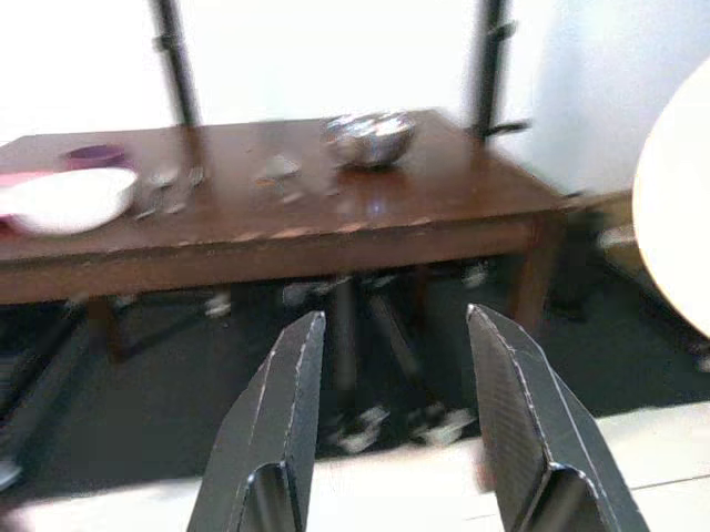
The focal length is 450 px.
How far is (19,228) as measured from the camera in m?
0.554

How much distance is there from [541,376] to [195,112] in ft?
3.985

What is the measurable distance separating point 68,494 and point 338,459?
1.744 feet

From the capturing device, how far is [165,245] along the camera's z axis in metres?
0.542

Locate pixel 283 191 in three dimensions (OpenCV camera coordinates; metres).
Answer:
(-0.104, -0.102, 0.644)

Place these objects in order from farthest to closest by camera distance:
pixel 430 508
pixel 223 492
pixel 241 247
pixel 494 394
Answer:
pixel 430 508, pixel 241 247, pixel 494 394, pixel 223 492

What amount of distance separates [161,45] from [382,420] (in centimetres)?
97.6

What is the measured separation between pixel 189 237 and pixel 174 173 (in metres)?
0.222

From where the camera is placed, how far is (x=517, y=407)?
7.7cm

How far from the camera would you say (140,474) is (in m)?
0.903

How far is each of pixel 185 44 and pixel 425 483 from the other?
1.146m

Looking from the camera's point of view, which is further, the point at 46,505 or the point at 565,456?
the point at 46,505

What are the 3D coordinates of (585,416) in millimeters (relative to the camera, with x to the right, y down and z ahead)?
(37, 25, 72)

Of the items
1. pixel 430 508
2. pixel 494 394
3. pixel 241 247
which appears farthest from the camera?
pixel 430 508

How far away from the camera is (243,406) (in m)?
0.076

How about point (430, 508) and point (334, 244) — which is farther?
point (430, 508)

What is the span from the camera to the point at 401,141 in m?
0.707

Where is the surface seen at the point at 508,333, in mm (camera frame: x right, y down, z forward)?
(30, 14, 90)

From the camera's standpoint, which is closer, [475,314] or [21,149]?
[475,314]

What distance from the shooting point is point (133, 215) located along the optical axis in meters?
0.606

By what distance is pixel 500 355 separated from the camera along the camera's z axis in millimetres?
87

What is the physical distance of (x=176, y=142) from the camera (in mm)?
858

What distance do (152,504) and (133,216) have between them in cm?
59.0
